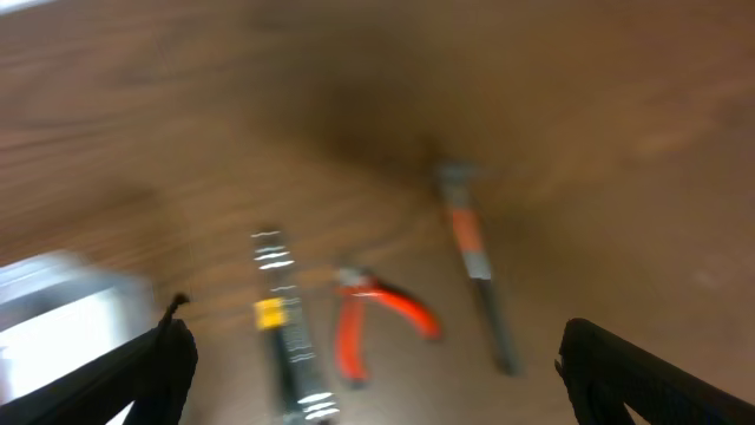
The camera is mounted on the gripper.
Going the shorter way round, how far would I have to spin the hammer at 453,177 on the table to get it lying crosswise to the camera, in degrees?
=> around 79°
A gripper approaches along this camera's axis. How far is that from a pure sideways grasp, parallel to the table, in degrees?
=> around 78°
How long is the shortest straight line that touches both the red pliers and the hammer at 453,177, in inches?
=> around 1.5 inches
